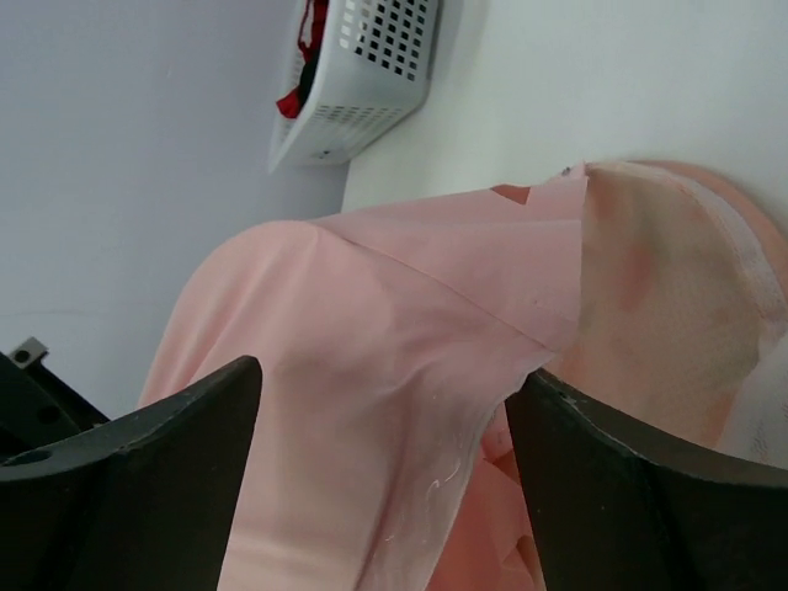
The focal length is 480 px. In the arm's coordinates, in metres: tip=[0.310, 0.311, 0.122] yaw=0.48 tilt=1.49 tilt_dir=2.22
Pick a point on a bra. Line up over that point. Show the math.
Bra: at (371, 309)
Spot straight below the gripper: (405, 369)
Gap right in the image ~ 0.001 m
Gap up in the image ~ 0.019 m
Image right, in the arm's axes = (cos(yaw), sin(yaw)) = (cos(0.48), sin(0.48)) = (0.887, 0.462)
Image up, in the arm's axes = (-sin(yaw), cos(yaw)) = (-0.462, 0.887)
Move = gap right * image right + gap up * image up = 0.001 * (0.887, 0.462) + 0.019 * (-0.462, 0.887) = (-0.008, 0.017) m
Target = tip + move = (0.310, 0.311) + (-0.008, 0.017) = (0.302, 0.328) m
Length of the move = sqrt((-0.008)**2 + 0.017**2) = 0.019 m
Lined up before moving (within 0.02 m)? 0.019 < 0.02, so yes
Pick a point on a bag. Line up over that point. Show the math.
Bag: at (671, 320)
Spot straight below the gripper: (405, 369)
Gap right in the image ~ 0.029 m
Gap up in the image ~ 0.025 m
Image right, in the arm's axes = (cos(yaw), sin(yaw)) = (cos(0.48), sin(0.48)) = (0.887, 0.462)
Image up, in the arm's axes = (-sin(yaw), cos(yaw)) = (-0.462, 0.887)
Move = gap right * image right + gap up * image up = 0.029 * (0.887, 0.462) + 0.025 * (-0.462, 0.887) = (0.014, 0.036) m
Target = tip + move = (0.310, 0.311) + (0.014, 0.036) = (0.324, 0.347) m
Length of the move = sqrt(0.014**2 + 0.036**2) = 0.039 m
Lined up before moving (within 0.02 m)? 0.039 >= 0.02, so no
